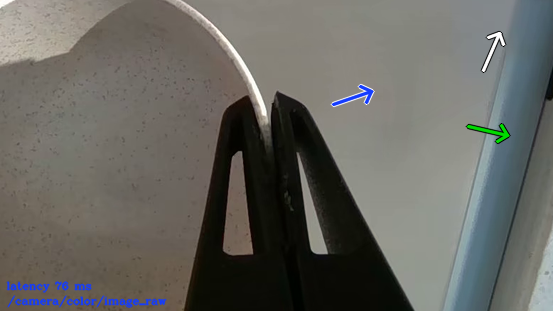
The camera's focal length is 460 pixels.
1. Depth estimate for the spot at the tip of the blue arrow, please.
27.7 cm
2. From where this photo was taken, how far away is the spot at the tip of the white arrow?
25.9 cm
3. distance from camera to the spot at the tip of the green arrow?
30.6 cm
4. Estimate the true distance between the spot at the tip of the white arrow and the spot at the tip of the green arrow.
7.7 cm
